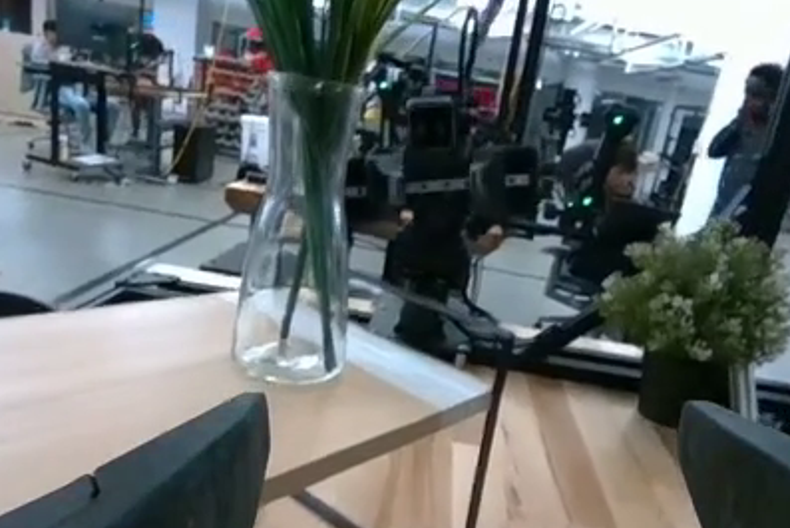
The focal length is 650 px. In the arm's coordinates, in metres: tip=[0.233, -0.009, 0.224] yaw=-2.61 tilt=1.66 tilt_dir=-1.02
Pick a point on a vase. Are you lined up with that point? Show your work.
Vase: pixel (291, 305)
Where the gripper would land if lowered vertically: below the picture
Gap right in the picture: about -0.070 m
Gap up in the picture: about 0.200 m
Picture right, in the arm's axes = (cos(yaw), sin(yaw)) = (cos(-2.61), sin(-2.61)) = (-0.862, -0.507)
Picture up, in the arm's axes = (-sin(yaw), cos(yaw)) = (0.507, -0.862)
Move = gap right * picture right + gap up * picture up = -0.070 * (-0.862, -0.507) + 0.200 * (0.507, -0.862) = (0.162, -0.137) m
New position = tip + move = (0.233, -0.009) + (0.162, -0.137) = (0.395, -0.146) m
Length of the move = sqrt(0.162^2 + (-0.137)^2) = 0.212 m
Lined up (within 0.02 m)? 0.212 >= 0.02, so no
